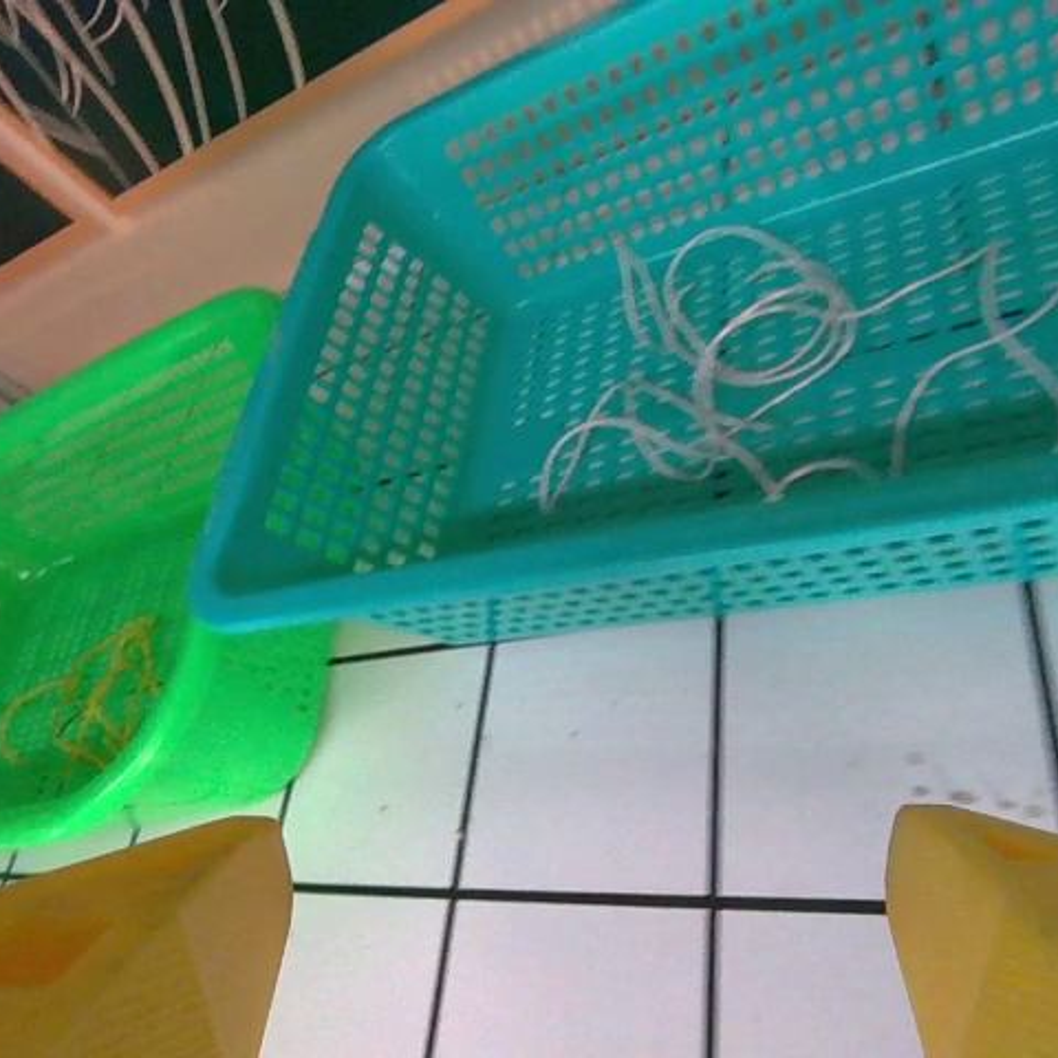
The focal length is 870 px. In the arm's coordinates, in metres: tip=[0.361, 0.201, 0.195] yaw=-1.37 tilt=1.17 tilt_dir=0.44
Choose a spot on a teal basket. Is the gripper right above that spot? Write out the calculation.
Teal basket: pixel (889, 133)
Spot straight below the gripper: (946, 1044)
Offset right in the image ≈ 0.069 m (measured parallel to the ground, though from here the point appears left of the landing spot)
Offset up in the image ≈ 0.315 m
Image right, in the arm's axes = (cos(yaw), sin(yaw)) = (cos(-1.37), sin(-1.37)) = (0.199, -0.980)
Image up, in the arm's axes = (-sin(yaw), cos(yaw)) = (0.980, 0.199)
Move = offset right * image right + offset up * image up = 0.069 * (0.199, -0.980) + 0.315 * (0.980, 0.199) = (0.322, -0.005) m
Goal = tip + move = (0.361, 0.201) + (0.322, -0.005) = (0.683, 0.196) m
Length of the move = sqrt(0.322^2 + (-0.005)^2) = 0.322 m
Lined up (within 0.02 m)? 0.322 >= 0.02, so no
